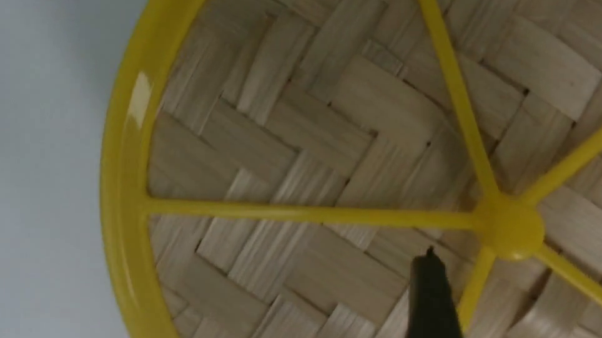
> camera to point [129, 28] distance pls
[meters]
around 0.217 meters
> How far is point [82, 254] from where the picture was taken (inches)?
around 8.8 inches
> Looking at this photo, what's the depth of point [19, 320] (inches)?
around 8.9 inches
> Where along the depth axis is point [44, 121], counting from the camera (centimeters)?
around 22.1 centimeters
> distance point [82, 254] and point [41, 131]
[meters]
around 0.050 meters
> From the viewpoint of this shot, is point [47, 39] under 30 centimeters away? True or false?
true
